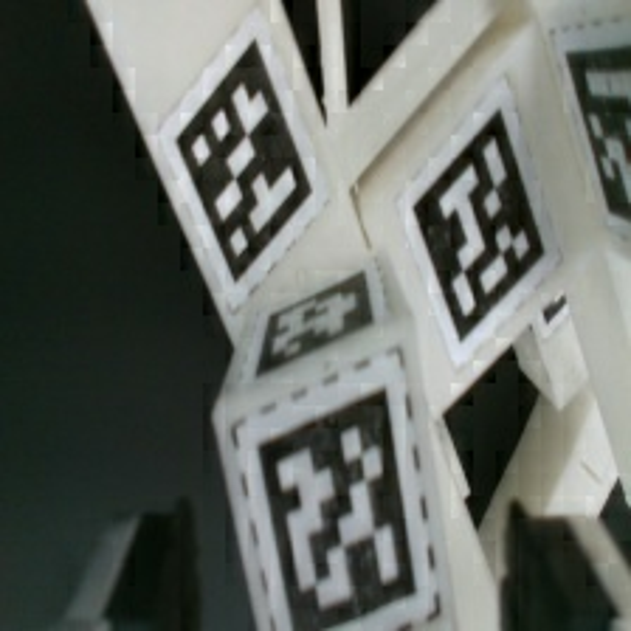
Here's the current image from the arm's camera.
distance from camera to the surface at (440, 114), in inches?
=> 3.8 inches
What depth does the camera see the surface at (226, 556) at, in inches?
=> 8.6 inches
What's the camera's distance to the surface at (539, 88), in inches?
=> 3.6 inches
